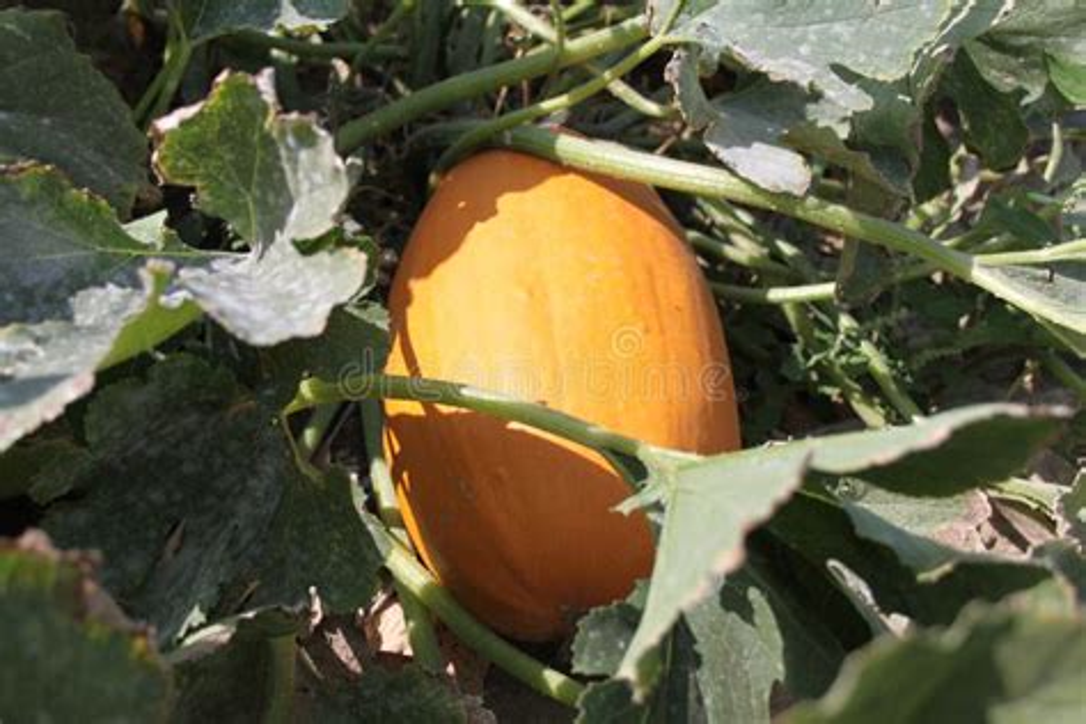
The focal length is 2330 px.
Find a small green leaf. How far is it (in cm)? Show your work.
Location: (207, 502)
Opposite edges: (85, 434), (372, 592)
Size in the image = sqrt((372 - 85)^2 + (592 - 434)^2) = 328 px
Physical size ≈ 20.6 cm
Distance = focal length * physical size / size in the image = 2330 * 20.6 / 328 = 146.3 cm
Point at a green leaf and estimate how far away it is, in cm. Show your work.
Location: (780, 470)
Opposite edges: (656, 562), (1055, 411)
Size in the image = sqrt((1055 - 656)^2 + (562 - 411)^2) = 427 px
Physical size ≈ 23.4 cm
Distance = focal length * physical size / size in the image = 2330 * 23.4 / 427 = 127.7 cm
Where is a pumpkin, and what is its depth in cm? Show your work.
Location: (551, 344)
Opposite edges: (523, 638), (564, 170)
Size in the image = sqrt((564 - 523)^2 + (638 - 170)^2) = 470 px
Physical size ≈ 32.5 cm
Distance = focal length * physical size / size in the image = 2330 * 32.5 / 470 = 161.1 cm
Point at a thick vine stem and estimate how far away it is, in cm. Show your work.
Location: (468, 402)
Opposite edges: (303, 383), (683, 457)
Size in the image = sqrt((683 - 303)^2 + (457 - 383)^2) = 387 px
Physical size ≈ 24.9 cm
Distance = focal length * physical size / size in the image = 2330 * 24.9 / 387 = 149.9 cm
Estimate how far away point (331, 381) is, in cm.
150.4
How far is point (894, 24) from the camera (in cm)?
158.5
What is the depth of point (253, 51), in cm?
188.0
